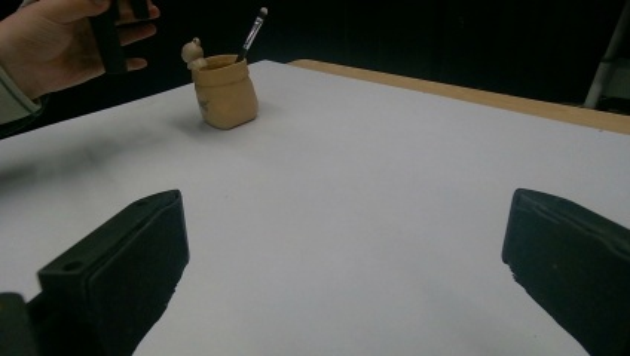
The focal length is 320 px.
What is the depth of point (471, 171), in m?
0.288
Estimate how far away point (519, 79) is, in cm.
160.9
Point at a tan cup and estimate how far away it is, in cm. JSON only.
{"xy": [223, 85], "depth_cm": 39.0}
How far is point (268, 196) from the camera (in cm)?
28.9
